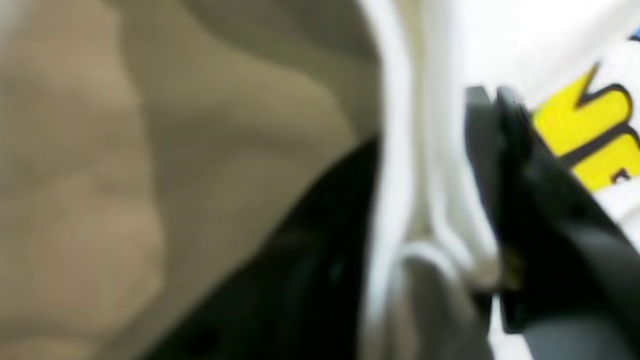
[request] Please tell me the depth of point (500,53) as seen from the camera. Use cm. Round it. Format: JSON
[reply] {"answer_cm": 20}
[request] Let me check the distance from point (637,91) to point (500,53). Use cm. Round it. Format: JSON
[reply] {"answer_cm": 7}
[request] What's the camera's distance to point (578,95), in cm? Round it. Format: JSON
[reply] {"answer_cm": 22}
